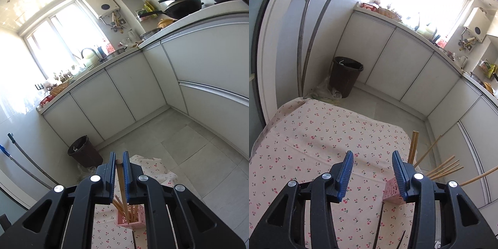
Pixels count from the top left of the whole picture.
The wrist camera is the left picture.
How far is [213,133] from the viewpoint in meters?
0.710

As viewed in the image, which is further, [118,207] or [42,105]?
[42,105]

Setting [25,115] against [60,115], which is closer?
[25,115]

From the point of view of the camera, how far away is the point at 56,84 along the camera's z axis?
4.628 feet

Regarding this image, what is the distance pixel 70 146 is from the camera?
3.645 ft

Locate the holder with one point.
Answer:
[131,220]

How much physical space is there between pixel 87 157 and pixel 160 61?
1.035 metres

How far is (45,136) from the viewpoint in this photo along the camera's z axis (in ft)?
3.086

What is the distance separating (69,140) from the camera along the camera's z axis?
3.949 ft

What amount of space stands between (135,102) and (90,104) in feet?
1.461

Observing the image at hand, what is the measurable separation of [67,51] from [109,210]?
1898 millimetres

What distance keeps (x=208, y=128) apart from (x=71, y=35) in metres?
2.052

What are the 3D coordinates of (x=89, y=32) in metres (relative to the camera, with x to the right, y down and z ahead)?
(-0.501, -1.363, 1.282)

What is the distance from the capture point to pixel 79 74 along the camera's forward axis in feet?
4.709

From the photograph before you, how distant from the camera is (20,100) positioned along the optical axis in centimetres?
75.6

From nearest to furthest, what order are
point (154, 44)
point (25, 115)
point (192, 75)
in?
1. point (192, 75)
2. point (154, 44)
3. point (25, 115)

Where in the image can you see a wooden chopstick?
[121,188]

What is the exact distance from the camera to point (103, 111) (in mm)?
1156

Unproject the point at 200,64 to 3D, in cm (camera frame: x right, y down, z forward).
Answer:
(39.4, -30.5, 45.4)
